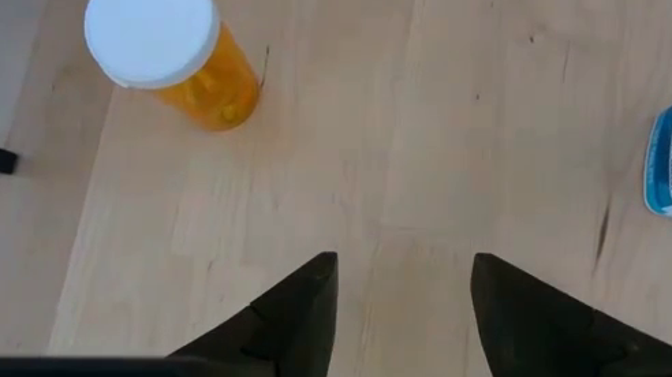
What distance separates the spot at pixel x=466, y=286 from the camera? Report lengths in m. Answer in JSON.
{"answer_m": 0.199}
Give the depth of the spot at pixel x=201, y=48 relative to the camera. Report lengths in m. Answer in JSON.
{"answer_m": 0.155}
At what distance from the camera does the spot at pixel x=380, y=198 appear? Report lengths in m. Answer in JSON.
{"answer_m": 0.210}
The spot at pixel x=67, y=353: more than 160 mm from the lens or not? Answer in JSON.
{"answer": true}
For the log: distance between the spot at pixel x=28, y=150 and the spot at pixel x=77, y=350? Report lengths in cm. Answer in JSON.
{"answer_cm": 10.3}
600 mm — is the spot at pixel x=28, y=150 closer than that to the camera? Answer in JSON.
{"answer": true}
